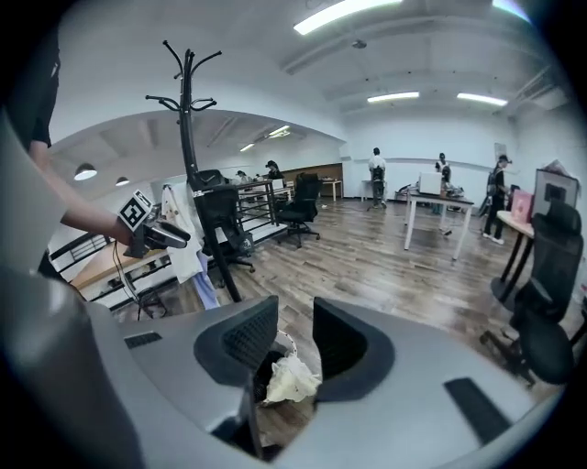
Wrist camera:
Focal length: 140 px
**Question:** Depth of point (407,256) from the viewer (cm)? Roughly is fine. Number only.
**Answer:** 143

**Question:** What depth does the camera see point (304,331) at (cm)? Roughly is fine. Number only.
**Answer:** 85

**Question:** Tell me the distance between the camera and point (186,161). Use cm. Roughly is fine. Number only.
**Answer:** 45

**Question:** Is the separation between point (268,137) and the camera under 280 cm? Write 1 for yes and 0 for no.
**Answer:** 0

**Question:** Would you say point (218,299) or point (376,231) is farther from the camera?
**Answer:** point (376,231)

